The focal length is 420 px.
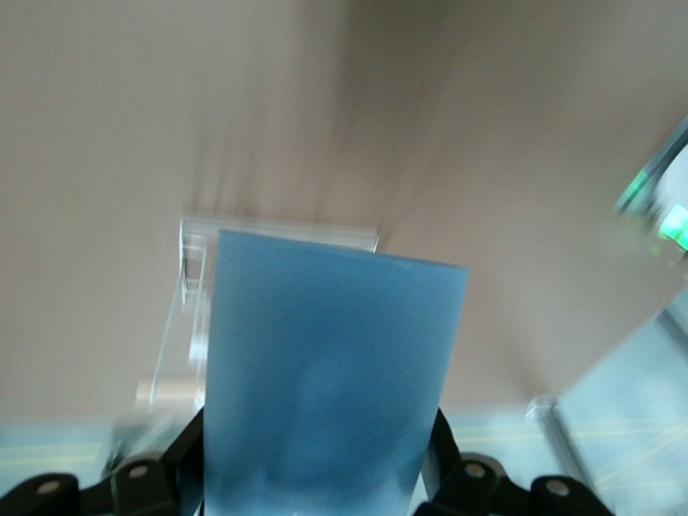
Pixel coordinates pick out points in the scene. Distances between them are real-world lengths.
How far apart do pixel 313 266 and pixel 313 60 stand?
0.983 ft

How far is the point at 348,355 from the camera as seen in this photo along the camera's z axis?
0.100 meters

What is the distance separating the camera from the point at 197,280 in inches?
20.37

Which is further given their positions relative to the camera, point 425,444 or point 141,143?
point 141,143

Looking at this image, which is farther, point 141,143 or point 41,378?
point 41,378

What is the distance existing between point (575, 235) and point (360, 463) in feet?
1.785

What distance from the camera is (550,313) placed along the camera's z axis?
0.677m

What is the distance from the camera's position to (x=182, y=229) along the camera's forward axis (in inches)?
18.02

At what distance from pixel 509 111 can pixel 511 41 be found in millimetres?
67

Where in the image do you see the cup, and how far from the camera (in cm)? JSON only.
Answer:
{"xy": [328, 376], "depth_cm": 10.1}

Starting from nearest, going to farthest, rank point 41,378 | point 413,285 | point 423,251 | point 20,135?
1. point 413,285
2. point 20,135
3. point 423,251
4. point 41,378

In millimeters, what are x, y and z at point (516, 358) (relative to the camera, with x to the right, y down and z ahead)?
(319, 181, 782)

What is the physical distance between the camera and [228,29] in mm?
316

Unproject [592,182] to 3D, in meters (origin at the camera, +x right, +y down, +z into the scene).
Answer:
(0.288, -0.094, 0.485)

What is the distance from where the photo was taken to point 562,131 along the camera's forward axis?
427mm

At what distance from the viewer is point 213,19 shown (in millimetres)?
310

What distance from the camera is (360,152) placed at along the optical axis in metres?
0.417

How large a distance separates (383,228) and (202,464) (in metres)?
0.387
